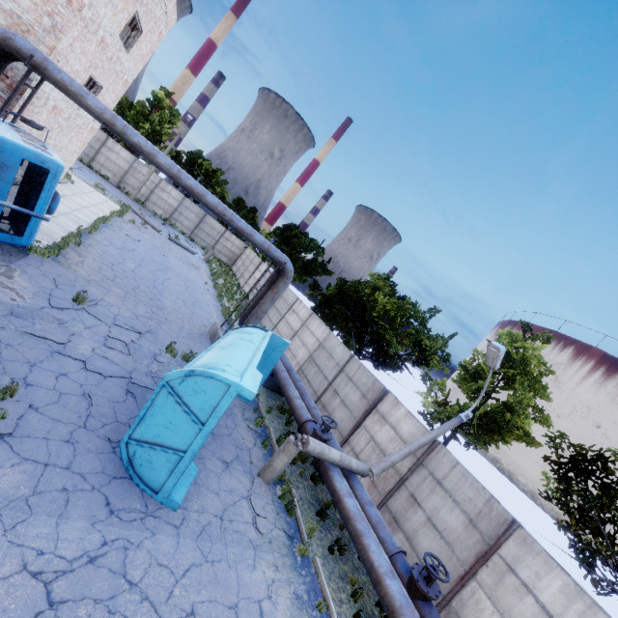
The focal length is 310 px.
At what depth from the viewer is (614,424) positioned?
55062 millimetres

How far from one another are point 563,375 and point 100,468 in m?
79.0

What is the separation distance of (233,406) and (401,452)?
5.94 metres

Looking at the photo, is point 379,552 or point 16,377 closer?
point 16,377

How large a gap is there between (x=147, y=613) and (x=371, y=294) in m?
17.5

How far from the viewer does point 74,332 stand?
845 centimetres

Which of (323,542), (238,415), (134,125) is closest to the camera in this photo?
(323,542)

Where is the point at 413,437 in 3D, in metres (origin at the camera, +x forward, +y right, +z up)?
(11.13, 3.77, -4.64)

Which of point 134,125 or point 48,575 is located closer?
point 48,575

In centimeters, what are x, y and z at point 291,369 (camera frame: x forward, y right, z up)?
(1529, -88, -299)

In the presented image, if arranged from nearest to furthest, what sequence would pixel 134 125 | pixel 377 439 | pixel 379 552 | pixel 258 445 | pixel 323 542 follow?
pixel 379 552 < pixel 323 542 < pixel 258 445 < pixel 377 439 < pixel 134 125

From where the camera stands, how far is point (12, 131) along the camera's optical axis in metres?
8.37

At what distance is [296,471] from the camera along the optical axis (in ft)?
33.7

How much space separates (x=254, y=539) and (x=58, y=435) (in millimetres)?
4516

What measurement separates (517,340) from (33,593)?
18.7 metres

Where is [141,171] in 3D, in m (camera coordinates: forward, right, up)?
(33.38, -18.10, 14.86)

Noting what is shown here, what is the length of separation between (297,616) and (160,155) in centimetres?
1351

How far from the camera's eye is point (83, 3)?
10523 mm

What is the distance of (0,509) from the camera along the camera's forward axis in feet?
14.0

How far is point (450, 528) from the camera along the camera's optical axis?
8953mm

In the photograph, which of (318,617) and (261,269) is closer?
(318,617)

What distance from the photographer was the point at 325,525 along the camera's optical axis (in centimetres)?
891

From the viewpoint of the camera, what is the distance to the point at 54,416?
597 cm
